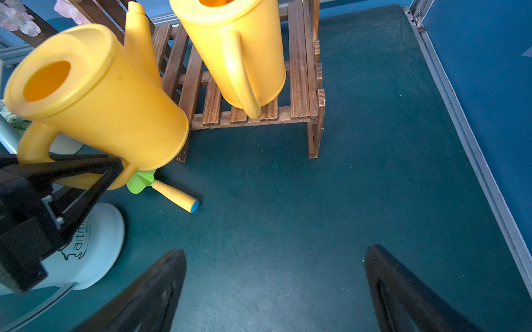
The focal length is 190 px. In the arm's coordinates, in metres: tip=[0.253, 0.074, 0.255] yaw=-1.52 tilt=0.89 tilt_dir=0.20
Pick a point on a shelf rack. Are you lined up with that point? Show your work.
Shelf rack: pixel (299, 86)
Where the gripper would land if lowered vertically: (292, 252)
Gap right in the image: about 0.025 m
Gap up in the image: about 0.185 m
Image right, in the arm's axes = (cos(yaw), sin(yaw)) = (cos(-1.52), sin(-1.52)) = (0.051, -0.999)
Image up, in the arm's axes = (-sin(yaw), cos(yaw)) = (0.999, 0.051)
Move = gap right * image right + gap up * image up = 0.025 * (0.051, -0.999) + 0.185 * (0.999, 0.051) = (0.186, -0.016) m
Goal = tip + move = (0.253, 0.074) + (0.186, -0.016) = (0.439, 0.058) m
Length of the move = sqrt(0.186^2 + (-0.016)^2) = 0.187 m
Lined up (within 0.02 m)? 0.187 >= 0.02, so no
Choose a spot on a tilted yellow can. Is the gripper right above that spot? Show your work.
Tilted yellow can: pixel (115, 109)
Where the gripper would land if lowered vertically: (292, 252)
Gap right in the image: about -0.136 m
Gap up in the image: about 0.108 m
Image right, in the arm's axes = (cos(yaw), sin(yaw)) = (cos(-1.52), sin(-1.52)) = (0.051, -0.999)
Image up, in the arm's axes = (-sin(yaw), cos(yaw)) = (0.999, 0.051)
Move = gap right * image right + gap up * image up = -0.136 * (0.051, -0.999) + 0.108 * (0.999, 0.051) = (0.101, 0.141) m
Goal = tip + move = (0.253, 0.074) + (0.101, 0.141) = (0.354, 0.215) m
Length of the move = sqrt(0.101^2 + 0.141^2) = 0.173 m
Lined up (within 0.02 m)? 0.173 >= 0.02, so no
